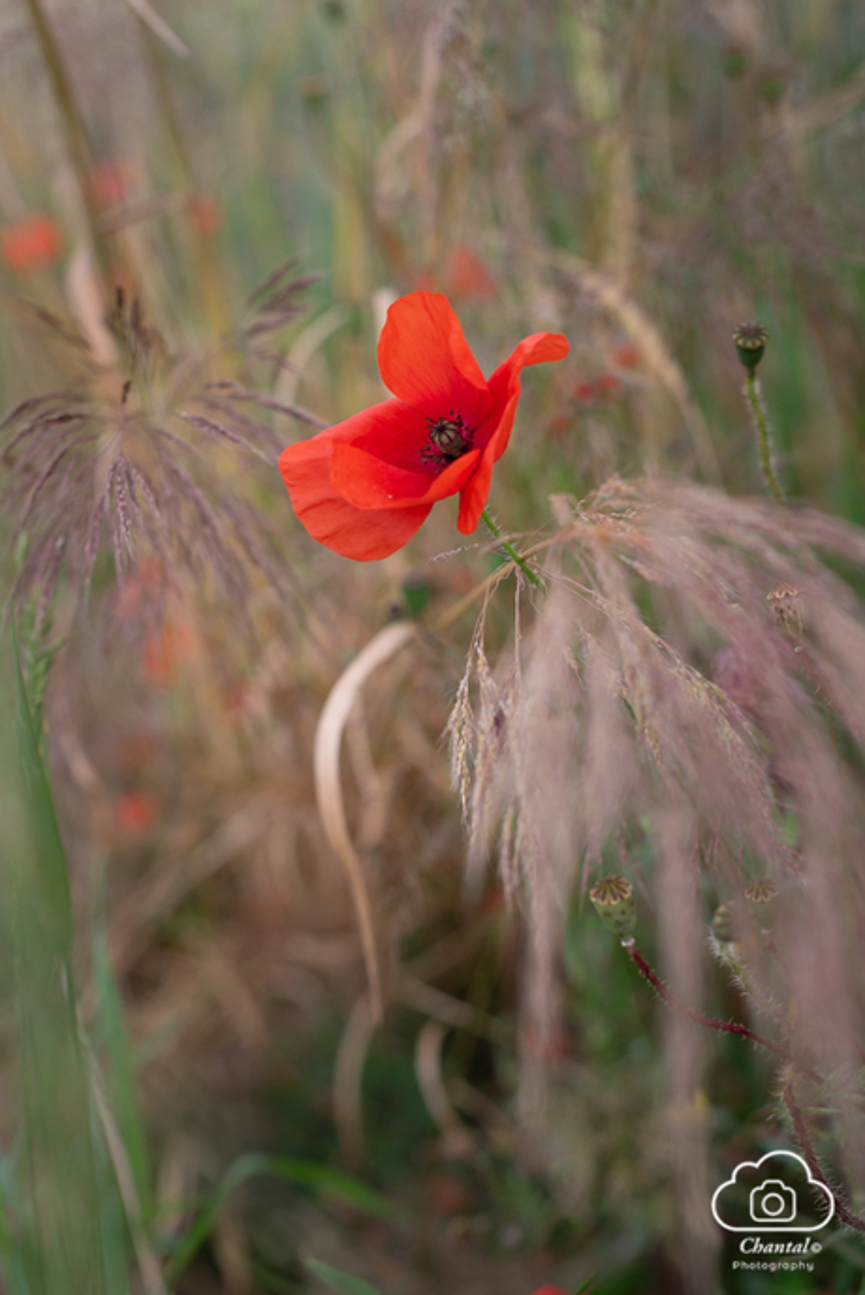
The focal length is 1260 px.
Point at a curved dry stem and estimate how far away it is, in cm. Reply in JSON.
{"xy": [333, 784], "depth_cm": 36.3}
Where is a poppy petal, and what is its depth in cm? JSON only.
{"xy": [339, 510], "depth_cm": 28.7}
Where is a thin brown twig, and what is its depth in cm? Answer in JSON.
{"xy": [709, 1019], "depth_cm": 27.9}
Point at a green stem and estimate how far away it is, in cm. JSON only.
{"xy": [764, 438], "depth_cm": 31.0}
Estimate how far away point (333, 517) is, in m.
0.287
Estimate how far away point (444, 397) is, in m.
0.312
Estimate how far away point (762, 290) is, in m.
0.448
